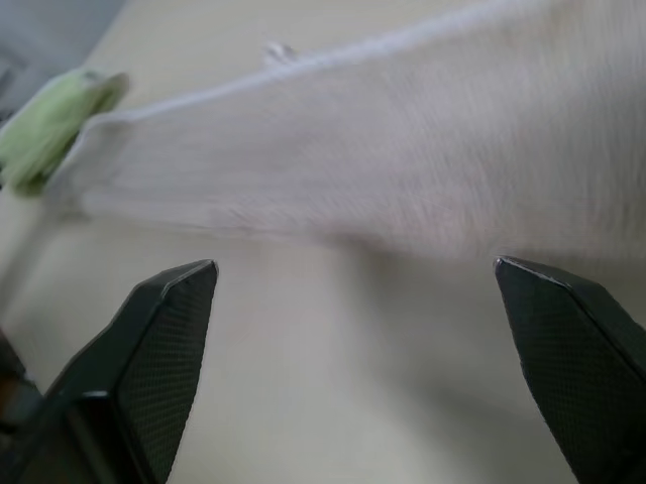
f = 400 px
Input: Quick one: depth of the spot at pixel x=611, y=243, in m?
Output: From the viewpoint of this photo, the spot at pixel x=611, y=243 is 0.093 metres away.
Input: Quick one: depth of the spot at pixel x=33, y=258, in m?
Output: From the viewpoint of this photo, the spot at pixel x=33, y=258 is 0.369 metres away.
Input: Quick one: depth of the spot at pixel x=333, y=260, in m?
Output: From the viewpoint of this photo, the spot at pixel x=333, y=260 is 0.150 metres away.
Input: Quick one: depth of the spot at pixel x=577, y=279, in m?
Output: From the viewpoint of this photo, the spot at pixel x=577, y=279 is 0.075 metres away.
